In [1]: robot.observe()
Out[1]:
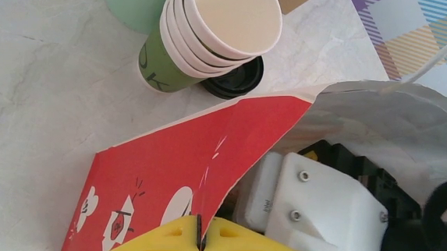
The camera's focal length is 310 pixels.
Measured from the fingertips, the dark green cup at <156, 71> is 23.4 centimetres away.
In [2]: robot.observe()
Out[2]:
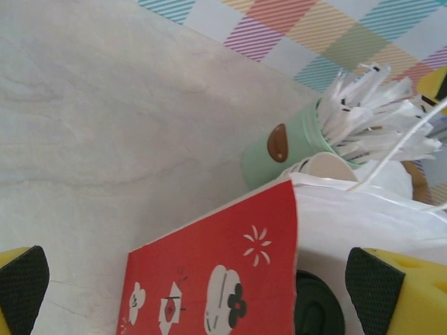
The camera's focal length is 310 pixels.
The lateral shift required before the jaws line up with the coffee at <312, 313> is 11.2 centimetres to the right.
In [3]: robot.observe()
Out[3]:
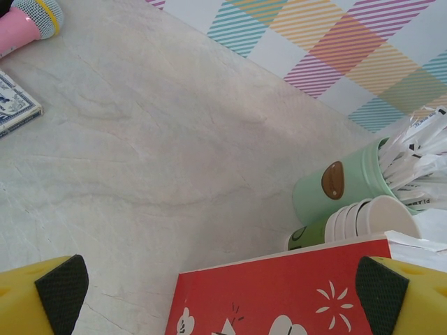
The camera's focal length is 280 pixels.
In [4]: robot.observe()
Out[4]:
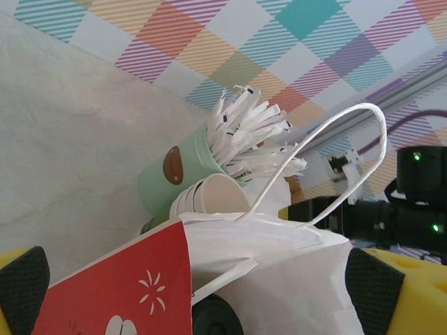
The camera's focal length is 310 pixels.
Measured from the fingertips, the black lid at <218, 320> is 24.9 centimetres away.
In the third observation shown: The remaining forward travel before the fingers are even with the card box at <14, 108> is 23.3 centimetres.
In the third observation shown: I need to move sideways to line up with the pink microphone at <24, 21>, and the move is 23.2 centimetres to the left.
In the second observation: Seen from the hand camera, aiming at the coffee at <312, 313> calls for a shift down.
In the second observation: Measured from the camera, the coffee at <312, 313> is 28.6 centimetres away.
